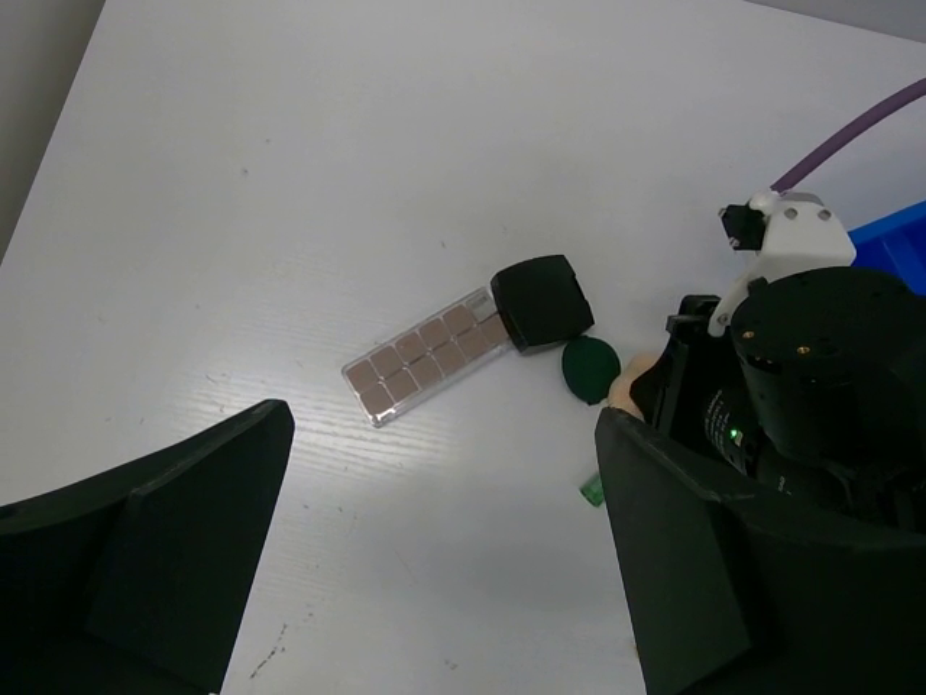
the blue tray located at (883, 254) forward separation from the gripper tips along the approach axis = 24.6 centimeters
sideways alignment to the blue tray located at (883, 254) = right: 31.9 centimeters
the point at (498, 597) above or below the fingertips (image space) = below
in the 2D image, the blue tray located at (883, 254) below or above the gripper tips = above
